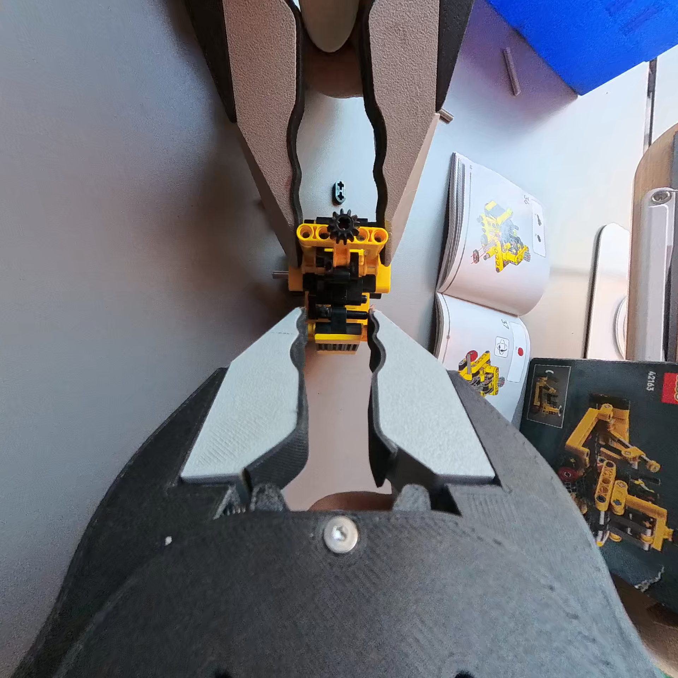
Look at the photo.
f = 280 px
Does the booklet at (491,256) sit beyond the 22 in mark from the camera? No
Need to know the nearer one: the thin brown stick at (511,71) or the model at (339,279). Answer in a sentence. The closer one is the model.
the spot at pixel (302,623) or the blue bin at (587,33) nearer to camera
Answer in a sentence. Pretty sure it's the spot at pixel (302,623).
